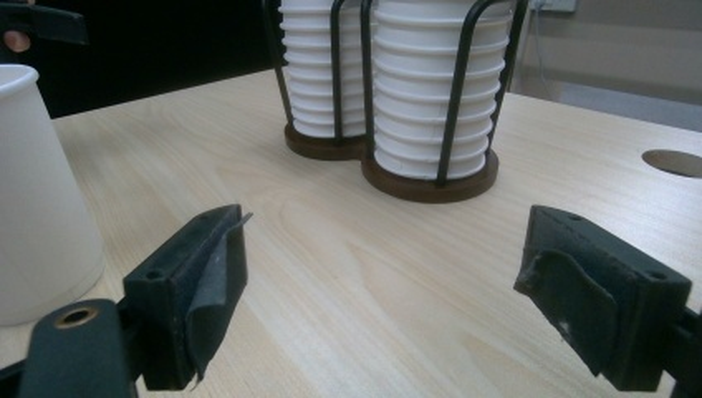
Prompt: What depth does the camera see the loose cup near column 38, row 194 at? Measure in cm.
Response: 16 cm or so.

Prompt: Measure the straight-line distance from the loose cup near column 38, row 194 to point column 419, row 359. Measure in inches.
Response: About 7 in.

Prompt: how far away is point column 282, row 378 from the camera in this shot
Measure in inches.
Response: 6 in from the camera.

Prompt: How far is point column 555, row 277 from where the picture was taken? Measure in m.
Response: Around 0.08 m.

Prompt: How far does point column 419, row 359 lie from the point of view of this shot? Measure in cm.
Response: Depth: 15 cm.

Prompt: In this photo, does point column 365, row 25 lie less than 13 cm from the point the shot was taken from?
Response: no

